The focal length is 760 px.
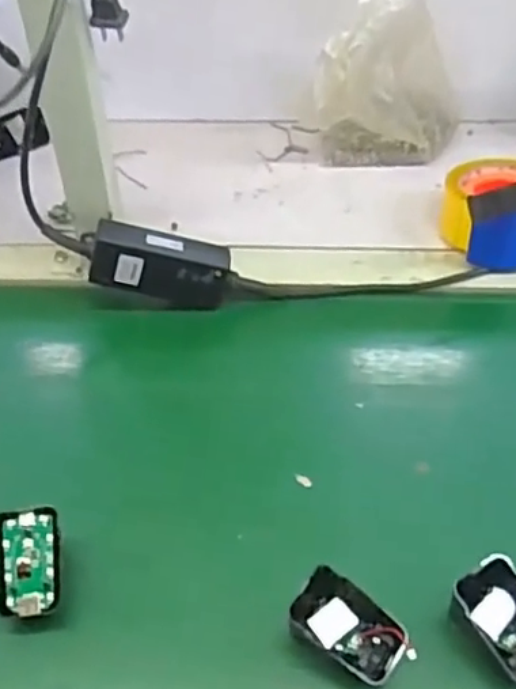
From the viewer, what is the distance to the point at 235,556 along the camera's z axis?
70.4 cm

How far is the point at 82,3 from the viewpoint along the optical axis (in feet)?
1.811

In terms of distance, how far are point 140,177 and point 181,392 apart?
24.6 cm

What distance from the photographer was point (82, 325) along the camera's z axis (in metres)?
0.711

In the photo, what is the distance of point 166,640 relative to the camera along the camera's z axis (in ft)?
2.214

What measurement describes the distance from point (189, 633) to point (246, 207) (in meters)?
0.424

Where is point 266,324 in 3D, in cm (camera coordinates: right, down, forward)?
(0.8, -2.0, 74.2)

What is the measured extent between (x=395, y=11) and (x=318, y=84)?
0.315ft

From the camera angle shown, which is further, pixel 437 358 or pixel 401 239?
pixel 401 239

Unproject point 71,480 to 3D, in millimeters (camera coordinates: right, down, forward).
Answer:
(-174, 126, 693)

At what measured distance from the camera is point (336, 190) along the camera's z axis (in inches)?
31.06

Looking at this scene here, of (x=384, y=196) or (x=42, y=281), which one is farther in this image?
(x=384, y=196)

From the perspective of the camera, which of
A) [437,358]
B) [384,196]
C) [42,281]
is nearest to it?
[437,358]

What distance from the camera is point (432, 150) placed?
0.824 meters

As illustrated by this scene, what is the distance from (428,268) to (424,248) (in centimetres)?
2.9

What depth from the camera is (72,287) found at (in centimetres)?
70.6

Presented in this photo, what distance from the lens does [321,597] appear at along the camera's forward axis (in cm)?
45.9

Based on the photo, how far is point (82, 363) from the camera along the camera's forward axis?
0.706m

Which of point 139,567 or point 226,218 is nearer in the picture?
point 139,567

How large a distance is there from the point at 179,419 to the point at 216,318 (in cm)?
10.5

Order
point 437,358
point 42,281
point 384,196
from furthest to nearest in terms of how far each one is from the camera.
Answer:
1. point 384,196
2. point 42,281
3. point 437,358

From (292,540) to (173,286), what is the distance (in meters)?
0.263

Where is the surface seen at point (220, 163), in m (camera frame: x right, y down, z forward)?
(-0.041, -0.196, 0.838)
